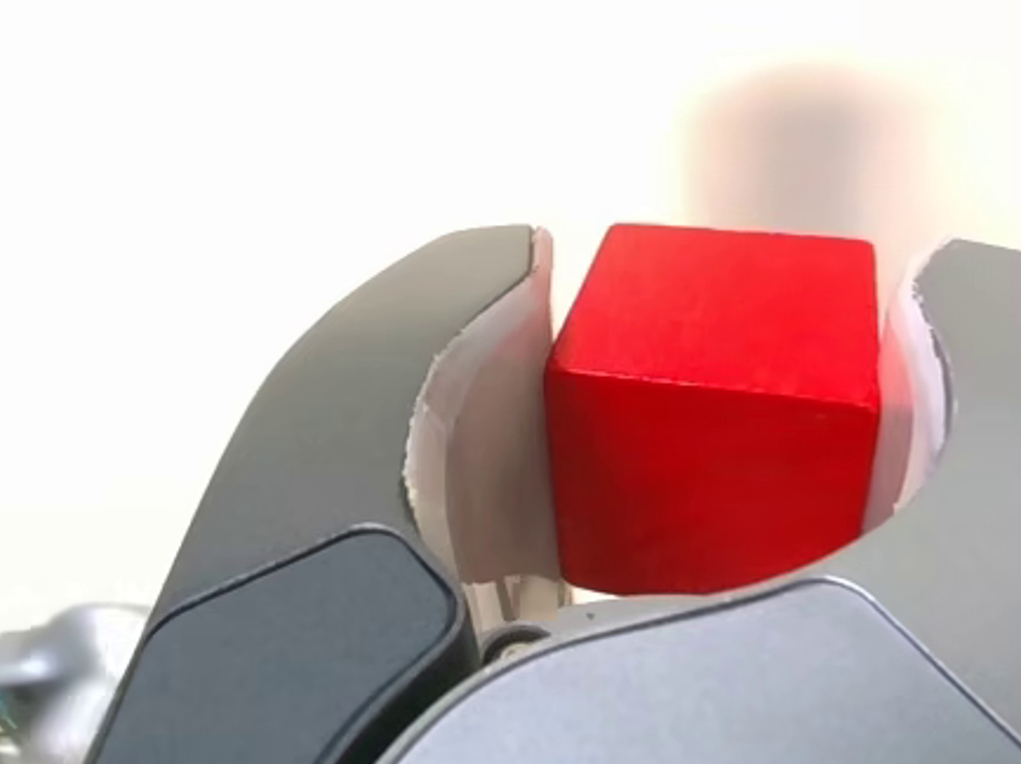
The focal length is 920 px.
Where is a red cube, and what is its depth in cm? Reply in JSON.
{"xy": [718, 410], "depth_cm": 10.5}
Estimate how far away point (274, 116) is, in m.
0.27
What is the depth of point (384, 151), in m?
0.27
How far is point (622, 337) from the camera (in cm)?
11.2
